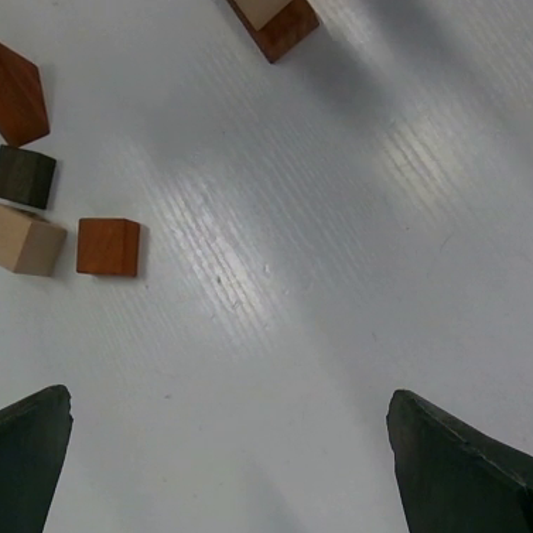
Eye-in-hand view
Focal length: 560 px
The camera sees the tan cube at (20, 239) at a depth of 0.292 m.
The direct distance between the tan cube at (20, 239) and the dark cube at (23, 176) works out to 0.043 m.
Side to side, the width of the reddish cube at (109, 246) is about 0.033 m.
